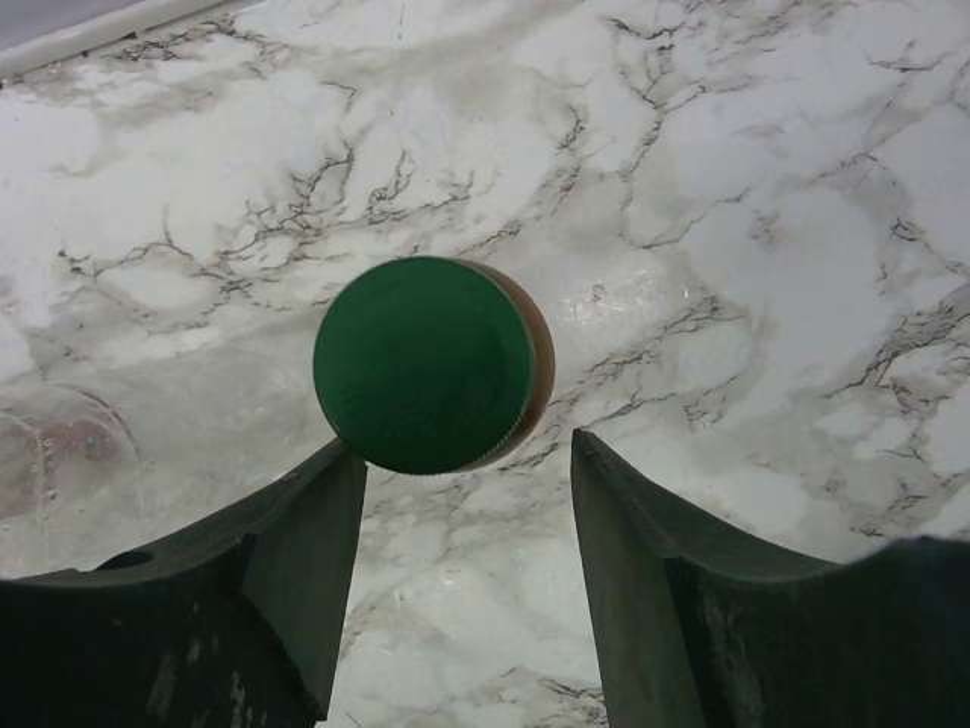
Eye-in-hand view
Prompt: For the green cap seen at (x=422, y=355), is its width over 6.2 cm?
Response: no

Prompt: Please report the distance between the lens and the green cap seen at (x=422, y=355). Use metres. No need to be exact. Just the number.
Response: 0.11

